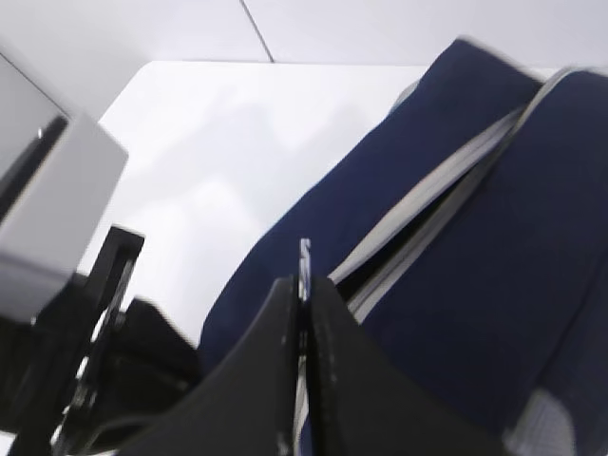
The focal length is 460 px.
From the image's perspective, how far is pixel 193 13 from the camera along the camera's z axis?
629 mm

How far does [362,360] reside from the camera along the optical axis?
80 millimetres

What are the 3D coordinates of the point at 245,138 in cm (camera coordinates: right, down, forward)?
(-7.6, -9.1, 58.2)

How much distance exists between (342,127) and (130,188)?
0.944 feet

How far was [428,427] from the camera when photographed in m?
0.061

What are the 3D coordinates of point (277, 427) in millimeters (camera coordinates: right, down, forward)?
(-4, 28, 62)

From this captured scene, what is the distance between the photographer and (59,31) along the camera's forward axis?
793mm

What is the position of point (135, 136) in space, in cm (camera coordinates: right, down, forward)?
(-24.4, -10.6, 66.8)

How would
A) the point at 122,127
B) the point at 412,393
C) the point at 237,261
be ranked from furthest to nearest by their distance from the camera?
the point at 122,127 > the point at 237,261 > the point at 412,393

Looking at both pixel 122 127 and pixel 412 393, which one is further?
pixel 122 127

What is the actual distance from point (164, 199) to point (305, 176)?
185 millimetres

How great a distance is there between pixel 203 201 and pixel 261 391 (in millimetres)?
491

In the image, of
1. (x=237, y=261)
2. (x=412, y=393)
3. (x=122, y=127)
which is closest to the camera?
(x=412, y=393)

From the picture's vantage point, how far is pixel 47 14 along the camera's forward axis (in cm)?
76.3

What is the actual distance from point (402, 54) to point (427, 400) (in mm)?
536

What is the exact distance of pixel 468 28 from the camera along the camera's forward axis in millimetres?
487

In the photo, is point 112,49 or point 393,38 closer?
point 393,38

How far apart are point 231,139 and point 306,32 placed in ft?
0.530

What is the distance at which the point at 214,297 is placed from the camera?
1.531ft

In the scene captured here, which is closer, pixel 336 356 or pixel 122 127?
pixel 336 356

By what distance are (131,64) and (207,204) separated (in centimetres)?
39.9

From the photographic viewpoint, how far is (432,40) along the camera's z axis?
51.7 cm

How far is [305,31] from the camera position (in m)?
0.580
